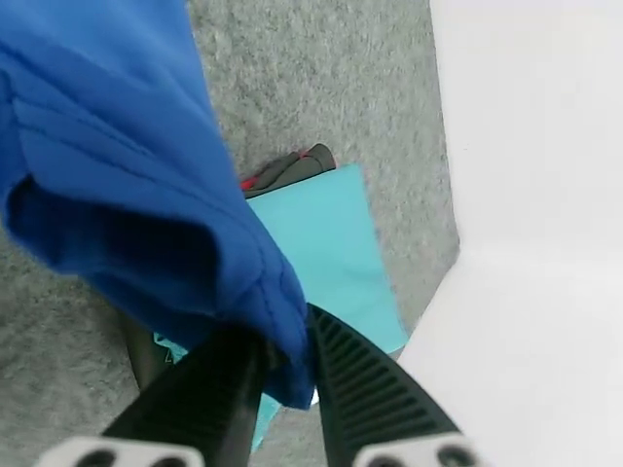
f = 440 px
**Which one is more distant from the lens: the surface at (559, 227) or the surface at (326, 16)? Use a full sentence.**
Ranking the surface at (559, 227) and the surface at (326, 16) by depth, the farther comes out as the surface at (559, 227).

**Does the gap between the lens and the surface at (294, 82) exceed 30 in? Yes or no?**
no

**Does the surface at (354, 298) appear closer to the camera than the surface at (82, 341) in this picture? Yes or no?**
no

